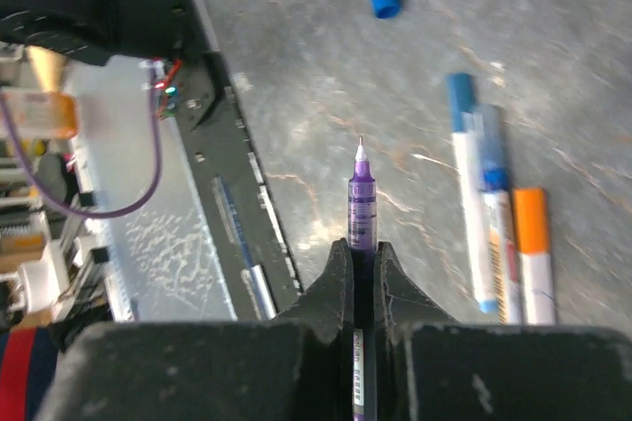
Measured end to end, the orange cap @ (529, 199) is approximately 3.0 cm.
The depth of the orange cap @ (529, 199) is 18.0 cm.
